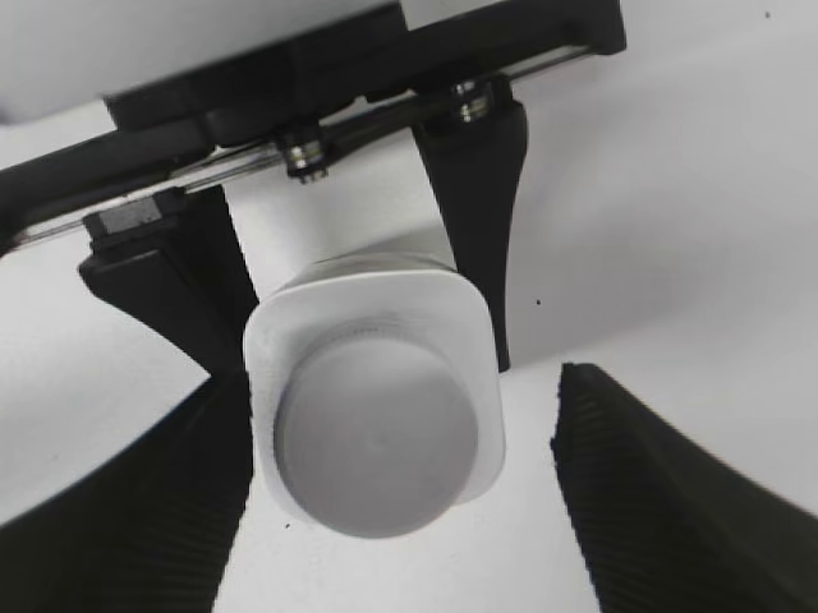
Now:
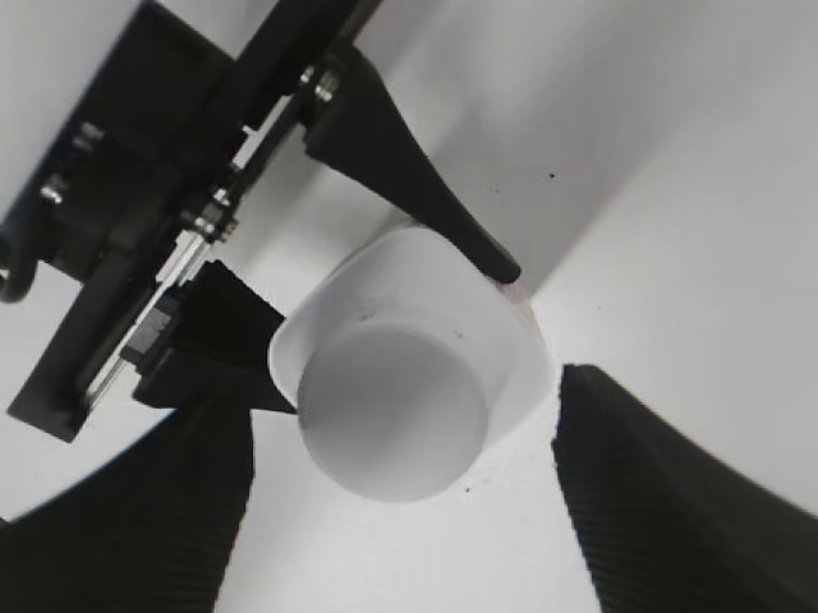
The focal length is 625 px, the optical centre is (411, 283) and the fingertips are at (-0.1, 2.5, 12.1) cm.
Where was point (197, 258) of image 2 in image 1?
[223, 178]
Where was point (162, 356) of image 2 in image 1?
[141, 253]
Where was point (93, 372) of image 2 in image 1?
[47, 215]
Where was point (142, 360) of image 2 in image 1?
[102, 238]
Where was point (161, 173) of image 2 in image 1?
[299, 93]
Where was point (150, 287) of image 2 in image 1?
[162, 175]
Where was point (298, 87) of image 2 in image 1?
[451, 93]
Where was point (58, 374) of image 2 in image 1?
[17, 194]
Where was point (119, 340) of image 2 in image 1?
[94, 202]
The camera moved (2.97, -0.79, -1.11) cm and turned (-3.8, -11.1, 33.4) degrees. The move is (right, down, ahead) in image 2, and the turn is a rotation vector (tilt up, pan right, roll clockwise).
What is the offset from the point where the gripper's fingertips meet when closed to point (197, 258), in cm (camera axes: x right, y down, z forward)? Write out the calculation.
Match in image 1: (223, 178)
Lens distortion: small
With the camera's turn undone = (223, 178) rotated by (3.8, 11.1, -33.4) degrees = (305, 226)
Shift in x = 305 - 197 = 108 px
Pixels from centre = 305 - 411 = -106 px
Depth = (focal length · move right - pixels from centre · move ahead) / shift = (625 · 2.97 - (-106) · (-1.11)) / 108 = (1856.25 - 117.66) / 108 = 1738.59 / 108 = 16.1 cm
Right of the camera = (x - centre x) · depth / focal length = (197 - 411) · 16.1 / 625 = -5.5 cm
Down from the camera = (y - centre y) · depth / focal length = (258 - 283) · 16.1 / 625 = -0.6 cm
From the fingertips = (right, down, depth) - fingertips = (-5.5, -0.6, 16.1) - (-0.1, 2.5, 12.1) = (-5.4, -3.1, 4.0) cm
Is that point where the fingertips would close? no
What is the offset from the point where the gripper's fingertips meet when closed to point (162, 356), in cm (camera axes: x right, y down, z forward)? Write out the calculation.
Match in image 1: (141, 253)
Lens distortion: small
With the camera's turn undone = (141, 253) rotated by (3.8, 11.1, -33.4) degrees = (284, 328)
Shift in x = 284 - 162 = 122 px
Pixels from centre = 284 - 411 = -127 px
Depth = (focal length · move right - pixels from centre · move ahead) / shift = (625 · 2.97 - (-127) · (-1.11)) / 122 = (1856.25 - 140.97) / 122 = 1715.28 / 122 = 14.1 cm
Right of the camera = (x - centre x) · depth / focal length = (162 - 411) · 14.1 / 625 = -5.6 cm
Down from the camera = (y - centre y) · depth / focal length = (356 - 283) · 14.1 / 625 = 1.6 cm
From the fingertips = (right, down, depth) - fingertips = (-5.6, 1.6, 14.1) - (-0.1, 2.5, 12.1) = (-5.5, -0.9, 2.0) cm
Is that point where the fingertips would close? no
